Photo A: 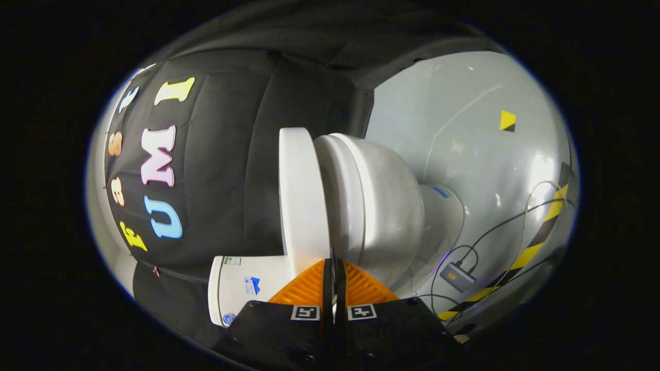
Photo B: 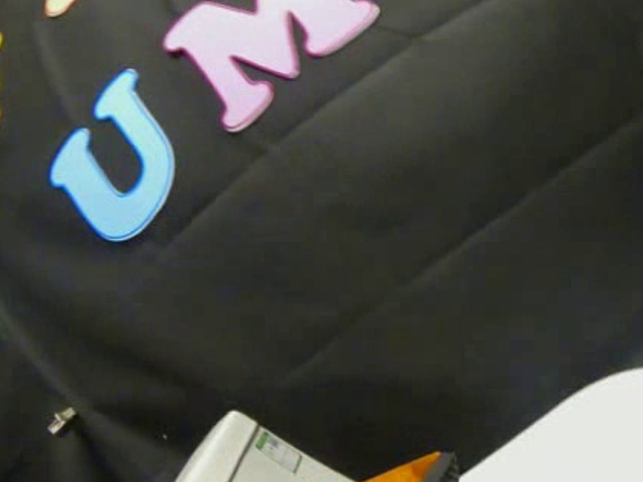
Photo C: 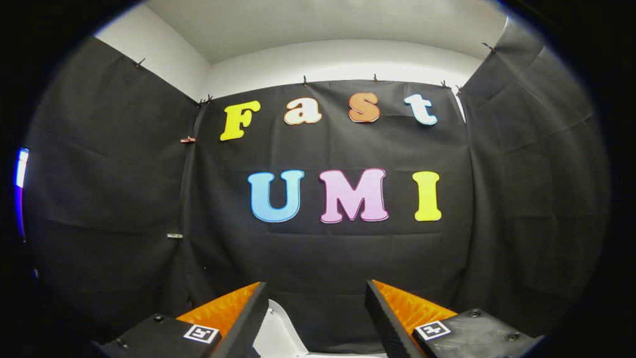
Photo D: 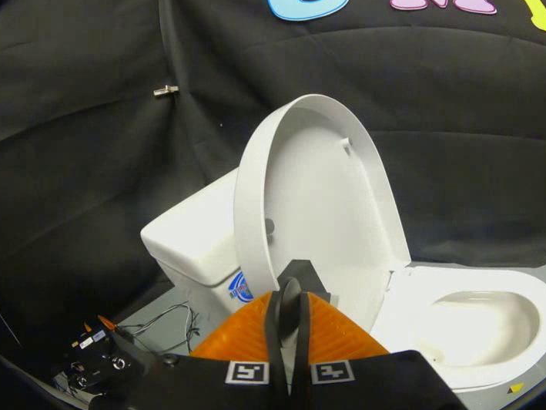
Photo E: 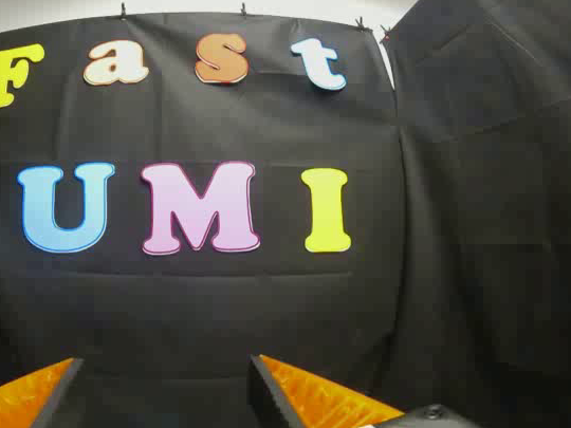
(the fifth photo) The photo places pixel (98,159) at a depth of 99.7 cm.
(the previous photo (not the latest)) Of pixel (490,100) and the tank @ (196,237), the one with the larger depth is pixel (490,100).
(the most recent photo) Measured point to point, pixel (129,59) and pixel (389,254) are 131.2 cm apart.
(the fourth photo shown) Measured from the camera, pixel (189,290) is 23.2 cm away.
